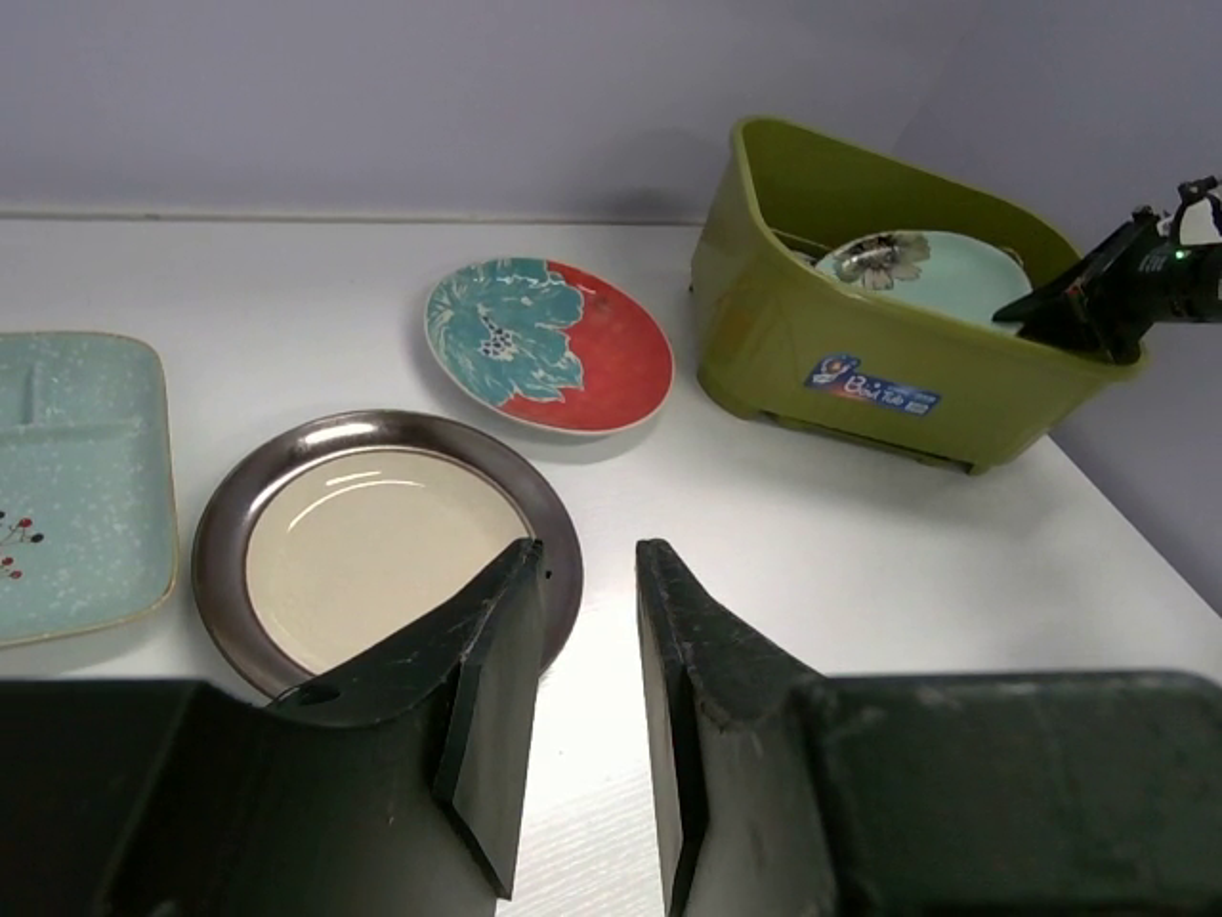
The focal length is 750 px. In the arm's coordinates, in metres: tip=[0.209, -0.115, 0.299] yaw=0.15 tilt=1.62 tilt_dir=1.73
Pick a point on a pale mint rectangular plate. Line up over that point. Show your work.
Pale mint rectangular plate: pixel (67, 478)
Spot straight below the gripper: (419, 894)
Error right in the picture ≈ -0.233 m
Error up in the picture ≈ 0.193 m
Picture right, in the arm's axes = (cos(yaw), sin(yaw)) = (cos(0.15), sin(0.15)) = (0.989, 0.149)
Picture up, in the arm's axes = (-sin(yaw), cos(yaw)) = (-0.149, 0.989)
Move = error right * picture right + error up * picture up = -0.233 * (0.989, 0.149) + 0.193 * (-0.149, 0.989) = (-0.259, 0.156) m
New position = tip + move = (0.209, -0.115) + (-0.259, 0.156) = (-0.050, 0.041) m
Length of the move = sqrt((-0.259)^2 + 0.156^2) = 0.302 m
Lined up already (within 0.02 m)? 0.302 >= 0.02, so no
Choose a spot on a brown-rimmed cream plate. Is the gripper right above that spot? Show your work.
Brown-rimmed cream plate: pixel (363, 545)
Spot straight below the gripper: (419, 894)
Error right in the picture ≈ -0.067 m
Error up in the picture ≈ 0.188 m
Picture right, in the arm's axes = (cos(yaw), sin(yaw)) = (cos(0.15), sin(0.15)) = (0.989, 0.149)
Picture up, in the arm's axes = (-sin(yaw), cos(yaw)) = (-0.149, 0.989)
Move = error right * picture right + error up * picture up = -0.067 * (0.989, 0.149) + 0.188 * (-0.149, 0.989) = (-0.094, 0.176) m
New position = tip + move = (0.209, -0.115) + (-0.094, 0.176) = (0.115, 0.061) m
Length of the move = sqrt((-0.094)^2 + 0.176^2) = 0.200 m
Lined up (within 0.02 m)? 0.200 >= 0.02, so no
